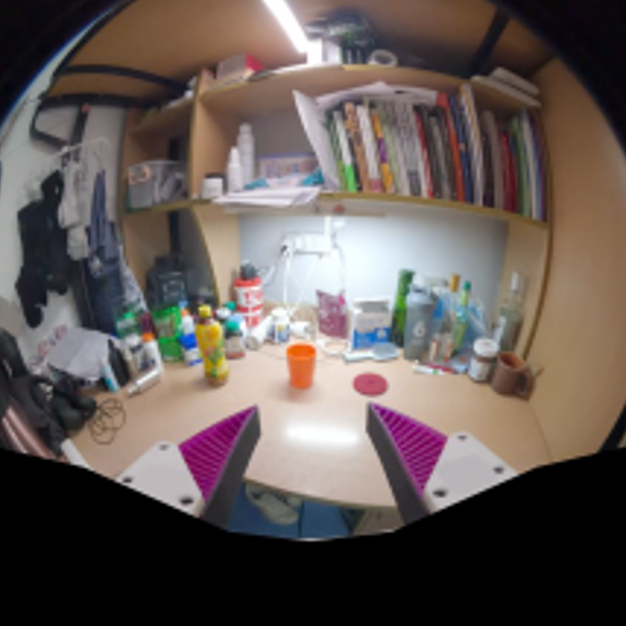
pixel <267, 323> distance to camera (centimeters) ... 87.2
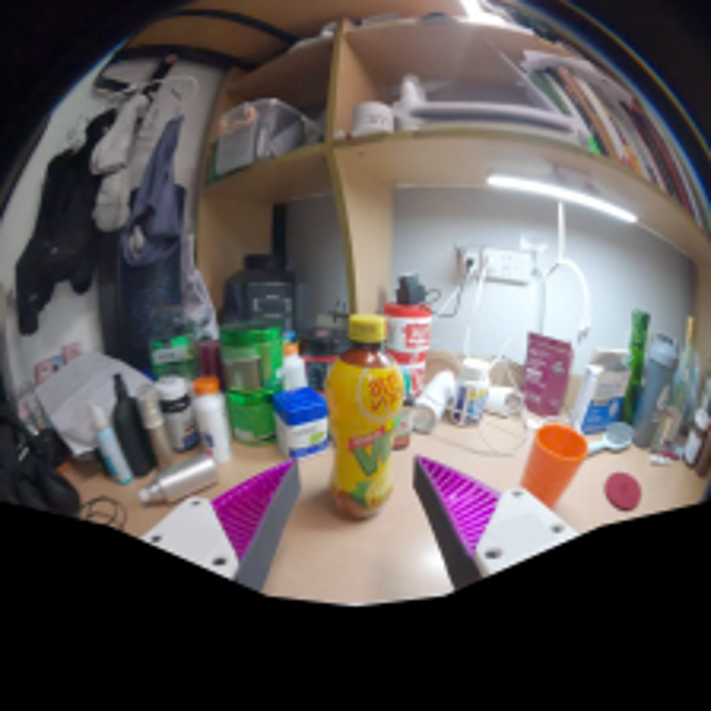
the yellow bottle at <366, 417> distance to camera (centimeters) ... 21.9
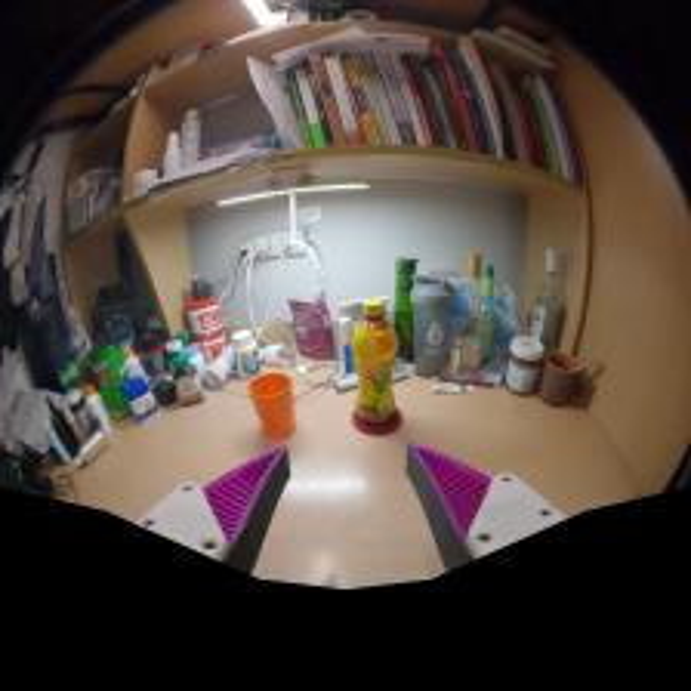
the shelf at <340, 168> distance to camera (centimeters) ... 44.6
